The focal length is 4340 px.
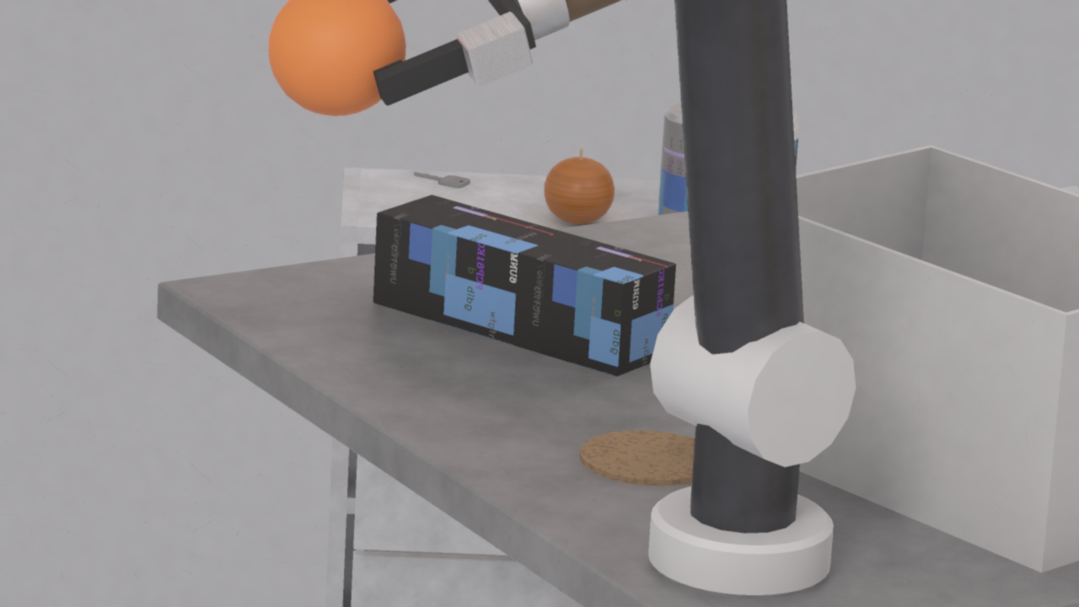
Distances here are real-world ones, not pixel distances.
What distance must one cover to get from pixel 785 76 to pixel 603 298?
0.476m

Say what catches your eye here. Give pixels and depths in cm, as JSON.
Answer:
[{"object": "box", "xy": [523, 283], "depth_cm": 305.0}]

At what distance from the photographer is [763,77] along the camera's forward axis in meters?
2.546

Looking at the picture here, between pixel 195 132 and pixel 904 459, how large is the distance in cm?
389.9

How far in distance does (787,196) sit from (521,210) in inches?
57.56

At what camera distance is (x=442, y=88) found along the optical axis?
6.896m

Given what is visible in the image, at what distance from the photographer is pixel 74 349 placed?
5637 millimetres

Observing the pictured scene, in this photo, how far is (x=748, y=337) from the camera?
2611 mm

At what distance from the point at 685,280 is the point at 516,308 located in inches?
8.36

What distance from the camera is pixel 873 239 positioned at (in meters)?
2.976

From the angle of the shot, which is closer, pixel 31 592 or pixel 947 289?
pixel 947 289

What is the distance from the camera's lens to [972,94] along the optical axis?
23.074 ft

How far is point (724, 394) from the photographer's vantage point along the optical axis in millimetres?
2614

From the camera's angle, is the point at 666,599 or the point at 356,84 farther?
the point at 666,599

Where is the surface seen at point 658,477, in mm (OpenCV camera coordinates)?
(78, 113, 2825)

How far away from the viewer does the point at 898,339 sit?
2771 millimetres

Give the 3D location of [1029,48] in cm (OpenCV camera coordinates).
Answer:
(82.7, -43.0, 732.2)

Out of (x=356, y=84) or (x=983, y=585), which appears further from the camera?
(x=983, y=585)
